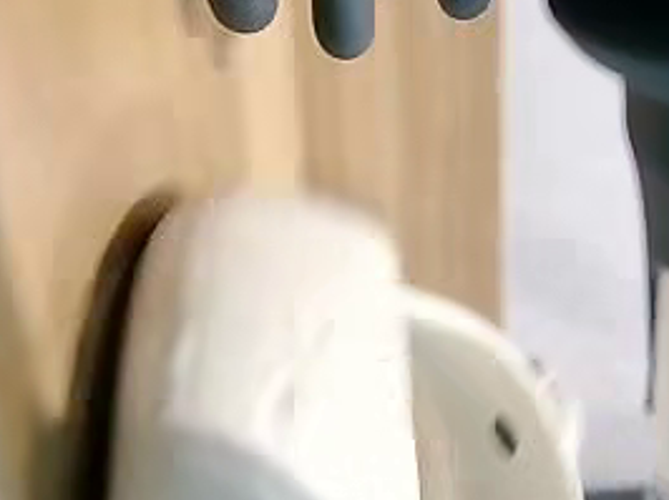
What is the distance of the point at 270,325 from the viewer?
9.7 centimetres

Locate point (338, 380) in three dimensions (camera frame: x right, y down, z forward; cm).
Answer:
(0.1, 1.5, 9.4)

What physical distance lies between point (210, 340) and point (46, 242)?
0.071ft

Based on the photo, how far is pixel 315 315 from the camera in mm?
100

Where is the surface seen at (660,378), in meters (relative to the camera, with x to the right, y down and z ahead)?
(0.033, 0.013, 0.077)

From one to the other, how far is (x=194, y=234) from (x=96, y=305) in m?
0.01

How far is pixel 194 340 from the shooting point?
94 millimetres

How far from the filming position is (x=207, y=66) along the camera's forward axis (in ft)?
0.45

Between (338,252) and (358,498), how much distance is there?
0.120 feet

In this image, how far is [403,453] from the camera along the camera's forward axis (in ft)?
0.31

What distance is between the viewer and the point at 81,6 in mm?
95

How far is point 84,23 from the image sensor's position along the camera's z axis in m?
0.10

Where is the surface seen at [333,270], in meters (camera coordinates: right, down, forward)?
(0.000, 0.002, 0.107)

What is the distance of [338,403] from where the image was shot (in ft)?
0.30

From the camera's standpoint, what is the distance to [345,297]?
0.10 m

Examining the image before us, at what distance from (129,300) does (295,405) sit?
0.03m

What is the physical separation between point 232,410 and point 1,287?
27 millimetres
